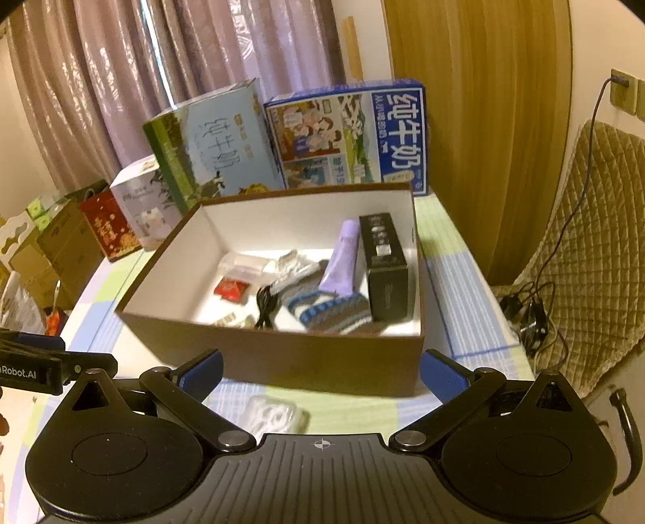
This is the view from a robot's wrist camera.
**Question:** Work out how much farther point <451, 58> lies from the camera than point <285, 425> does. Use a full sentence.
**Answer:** The additional distance from the camera to point <451, 58>, beyond point <285, 425>, is 17.3 centimetres.

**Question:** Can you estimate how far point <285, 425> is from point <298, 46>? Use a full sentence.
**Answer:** From point <298, 46> to point <285, 425> it is 137.3 centimetres.

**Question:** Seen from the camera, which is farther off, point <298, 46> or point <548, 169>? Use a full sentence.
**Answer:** Of the pair point <298, 46> and point <548, 169>, the one farther out is point <298, 46>.

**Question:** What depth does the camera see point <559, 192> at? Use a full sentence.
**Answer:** From the viewpoint of this photo, point <559, 192> is 63.9 centimetres away.

